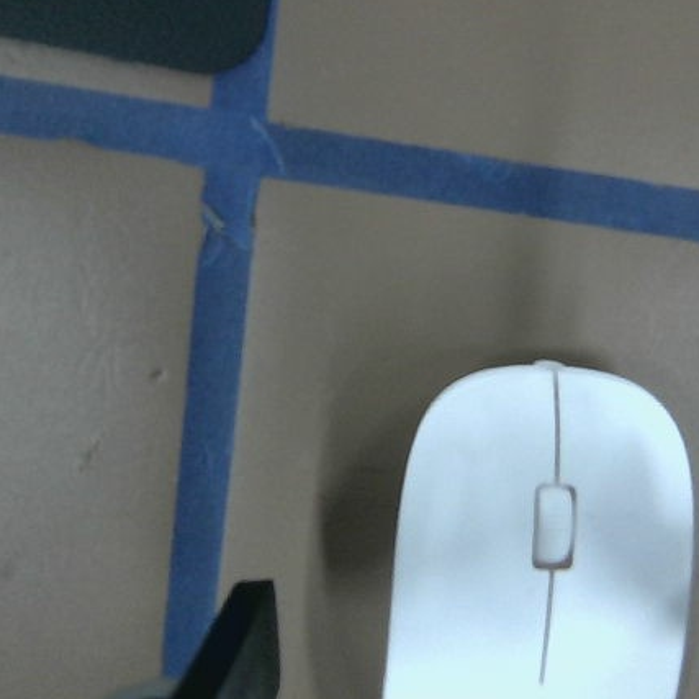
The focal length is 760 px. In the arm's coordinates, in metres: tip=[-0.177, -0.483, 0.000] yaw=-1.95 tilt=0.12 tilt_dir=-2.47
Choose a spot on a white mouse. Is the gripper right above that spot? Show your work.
White mouse: pixel (539, 549)
Spot straight below the gripper: (502, 593)
Offset right in the image: about 0.004 m
Offset up in the image: about 0.019 m
Image right, in the arm's axes = (cos(yaw), sin(yaw)) = (cos(-1.95), sin(-1.95)) = (-0.370, -0.929)
Image up, in the arm's axes = (-sin(yaw), cos(yaw)) = (0.929, -0.370)
Move = offset right * image right + offset up * image up = 0.004 * (-0.370, -0.929) + 0.019 * (0.929, -0.370) = (0.016, -0.011) m
Target = tip + move = (-0.177, -0.483) + (0.016, -0.011) = (-0.161, -0.494) m
Length of the move = sqrt(0.016^2 + (-0.011)^2) = 0.019 m
Lined up (within 0.02 m)? 0.019 < 0.02, so yes
